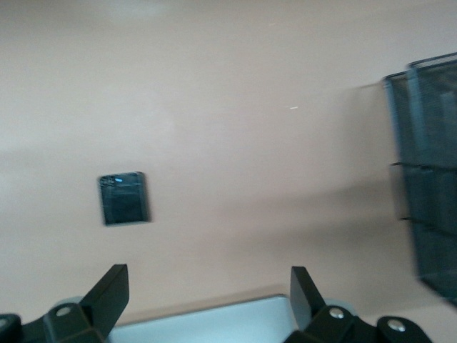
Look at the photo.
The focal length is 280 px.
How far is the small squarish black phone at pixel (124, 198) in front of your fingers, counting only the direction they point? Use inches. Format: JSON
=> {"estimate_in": 11.4}
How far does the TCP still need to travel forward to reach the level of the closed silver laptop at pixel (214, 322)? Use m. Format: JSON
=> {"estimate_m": 0.265}
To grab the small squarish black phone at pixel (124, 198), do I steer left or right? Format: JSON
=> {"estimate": "left"}
